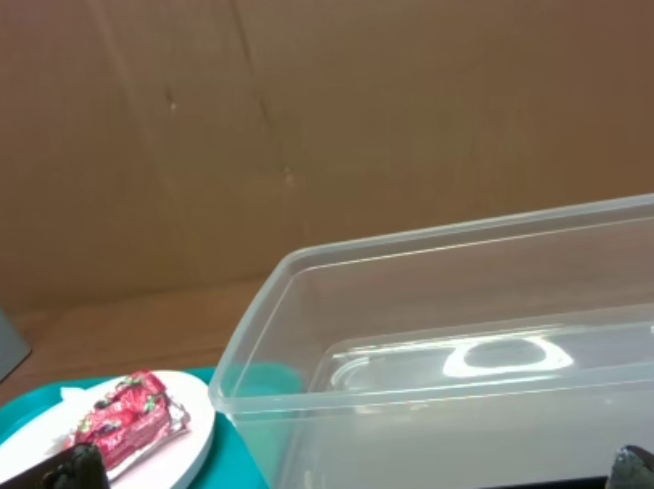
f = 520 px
### What lateral and vertical jog brings the TCP onto the line toward the plate seen at (x=157, y=478), in metres?
left 0.137 m and down 0.201 m

### What's the approach-axis offset to the plate seen at (x=157, y=478) from the fingertips, in metres?
approx. 0.195 m

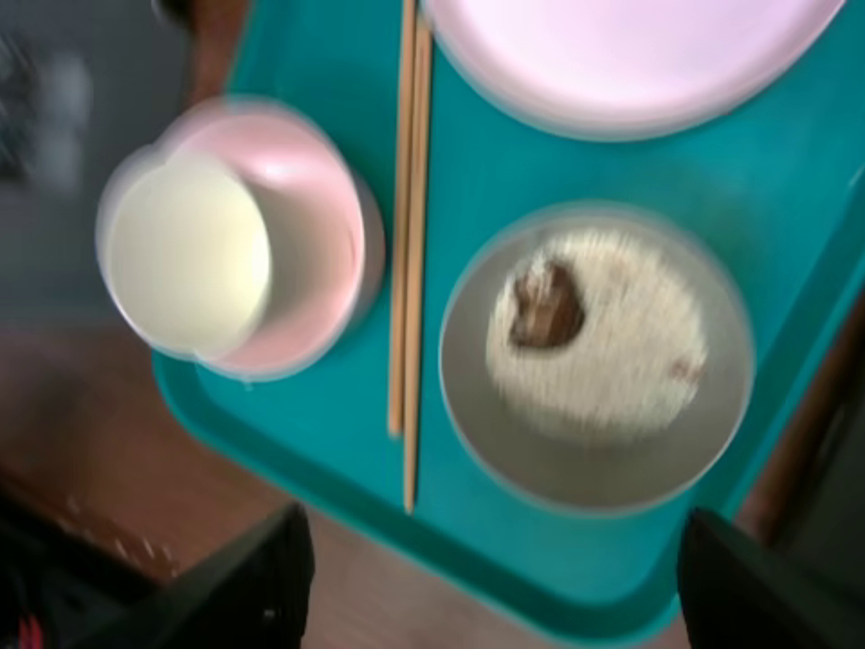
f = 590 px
### What lateral and vertical jog brings the TCP onto the line toward the wooden chopstick seen at (x=422, y=44), in metres?
left 0.034 m and up 0.076 m

### What's the approach-axis offset to the teal tray seen at (x=788, y=181) from the fingertips, in metres?
approx. 0.173 m

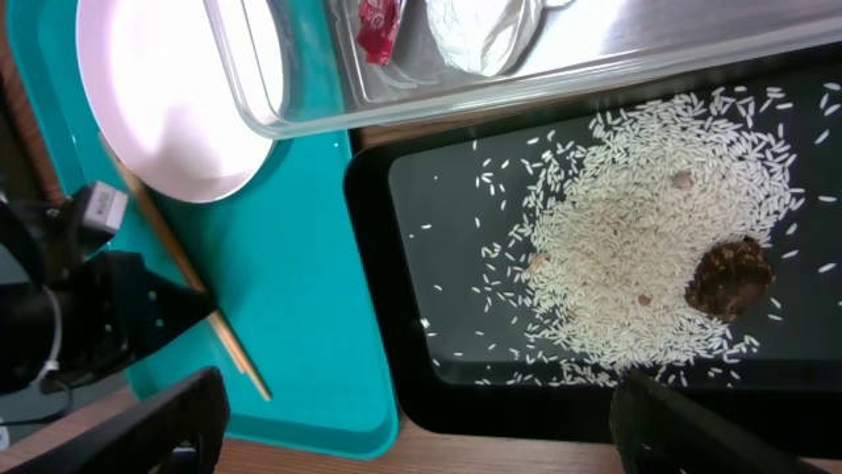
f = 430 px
### What's the approach-axis offset to the black tray seen at (x=411, y=190) from the fingertips, in metres?
approx. 0.192 m

